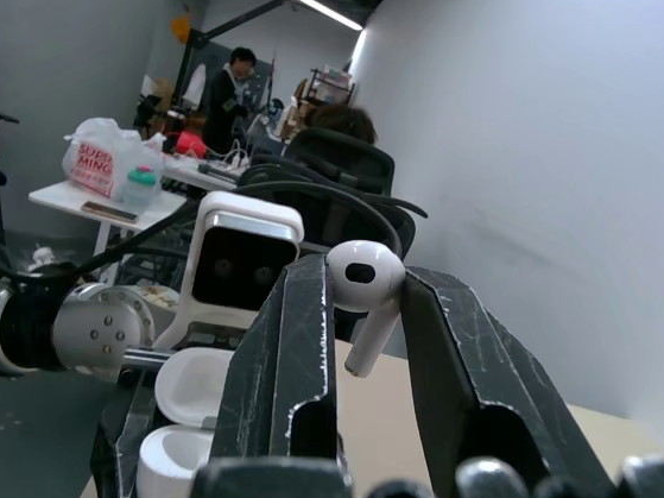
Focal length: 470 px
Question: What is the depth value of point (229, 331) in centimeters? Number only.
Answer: 19.5

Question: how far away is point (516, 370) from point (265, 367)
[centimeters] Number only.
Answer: 3.4

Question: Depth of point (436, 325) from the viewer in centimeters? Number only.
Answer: 7.3

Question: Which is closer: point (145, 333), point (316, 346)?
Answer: point (316, 346)

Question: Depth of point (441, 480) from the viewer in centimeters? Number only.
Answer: 6.7

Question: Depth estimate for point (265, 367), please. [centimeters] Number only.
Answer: 6.3

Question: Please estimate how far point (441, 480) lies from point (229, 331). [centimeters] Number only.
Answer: 14.0

